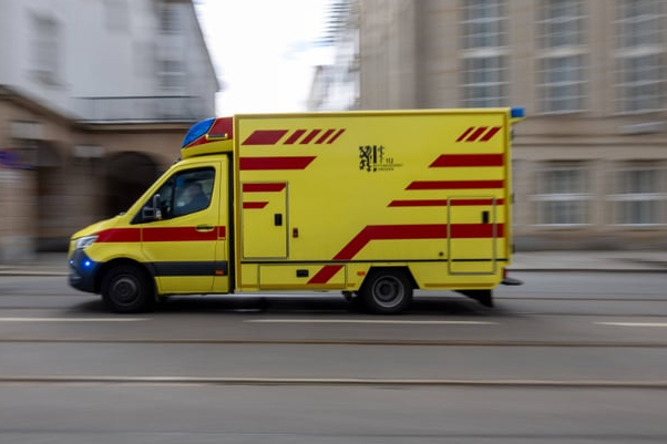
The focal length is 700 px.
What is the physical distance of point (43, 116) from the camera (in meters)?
21.0

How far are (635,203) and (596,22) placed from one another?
5992 millimetres

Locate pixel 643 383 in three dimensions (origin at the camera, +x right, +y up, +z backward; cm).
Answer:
(253, -133, -599)

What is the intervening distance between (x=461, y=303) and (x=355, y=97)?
32.1 m

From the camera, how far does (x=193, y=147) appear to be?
30.9 ft

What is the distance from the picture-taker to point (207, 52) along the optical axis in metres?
64.7

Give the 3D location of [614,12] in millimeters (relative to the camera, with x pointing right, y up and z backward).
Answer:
(9043, 6782, -23517)

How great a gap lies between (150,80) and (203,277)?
31.8 meters

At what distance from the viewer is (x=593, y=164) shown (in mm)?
23582

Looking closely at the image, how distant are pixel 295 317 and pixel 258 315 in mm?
504

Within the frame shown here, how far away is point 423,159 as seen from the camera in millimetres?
9164

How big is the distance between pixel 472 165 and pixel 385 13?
22.4 meters

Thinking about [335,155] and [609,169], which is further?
[609,169]

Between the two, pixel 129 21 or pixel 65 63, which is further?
pixel 129 21

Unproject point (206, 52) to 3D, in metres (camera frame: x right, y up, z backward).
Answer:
(-11.66, 15.55, -63.38)

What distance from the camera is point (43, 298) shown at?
1081 cm

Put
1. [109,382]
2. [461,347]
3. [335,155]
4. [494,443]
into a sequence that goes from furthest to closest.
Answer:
1. [335,155]
2. [461,347]
3. [109,382]
4. [494,443]

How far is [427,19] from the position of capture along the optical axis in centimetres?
2361

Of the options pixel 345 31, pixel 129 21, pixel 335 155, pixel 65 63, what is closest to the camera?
pixel 335 155

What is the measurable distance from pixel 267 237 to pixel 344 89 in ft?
127

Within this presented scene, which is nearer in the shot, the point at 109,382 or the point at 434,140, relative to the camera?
the point at 109,382

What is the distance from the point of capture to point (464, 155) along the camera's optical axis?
30.1 ft

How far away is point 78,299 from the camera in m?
10.6
